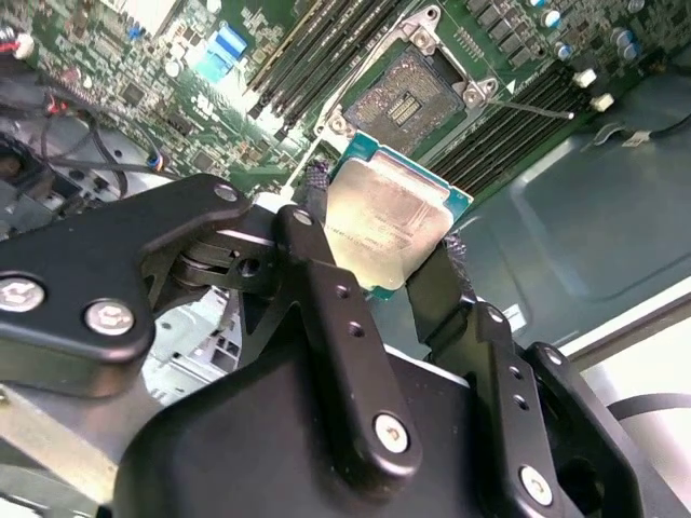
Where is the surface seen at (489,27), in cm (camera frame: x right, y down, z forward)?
(8.3, -13.1, 24.2)

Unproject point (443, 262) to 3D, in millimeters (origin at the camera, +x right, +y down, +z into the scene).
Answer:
(33, 2, 143)

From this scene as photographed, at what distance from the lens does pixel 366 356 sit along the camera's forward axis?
74 mm

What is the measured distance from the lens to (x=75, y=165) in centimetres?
27.9

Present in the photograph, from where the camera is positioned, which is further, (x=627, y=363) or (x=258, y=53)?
(x=627, y=363)

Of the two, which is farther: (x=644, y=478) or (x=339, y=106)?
(x=339, y=106)

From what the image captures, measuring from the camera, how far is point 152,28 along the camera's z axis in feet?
0.80

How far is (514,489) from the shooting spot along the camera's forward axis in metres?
0.07

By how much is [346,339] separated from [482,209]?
0.26 metres

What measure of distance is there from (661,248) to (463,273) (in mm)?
112

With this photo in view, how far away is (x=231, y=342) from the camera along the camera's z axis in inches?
13.10

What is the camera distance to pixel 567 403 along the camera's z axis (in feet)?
0.33

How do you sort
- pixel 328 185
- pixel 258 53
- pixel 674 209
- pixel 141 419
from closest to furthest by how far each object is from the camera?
pixel 141 419 < pixel 328 185 < pixel 674 209 < pixel 258 53

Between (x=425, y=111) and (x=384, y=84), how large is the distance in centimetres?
3.1

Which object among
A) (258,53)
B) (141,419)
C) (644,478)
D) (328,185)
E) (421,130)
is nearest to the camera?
(141,419)

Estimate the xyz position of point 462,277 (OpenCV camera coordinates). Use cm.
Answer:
(3.8, 0.7, 13.6)

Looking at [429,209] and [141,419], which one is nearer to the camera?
[141,419]

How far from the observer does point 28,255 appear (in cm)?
6.2

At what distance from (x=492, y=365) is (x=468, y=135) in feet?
0.72

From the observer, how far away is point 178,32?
0.822 feet

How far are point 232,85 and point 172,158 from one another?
69 millimetres

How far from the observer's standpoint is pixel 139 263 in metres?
0.07

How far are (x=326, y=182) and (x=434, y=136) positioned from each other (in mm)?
167
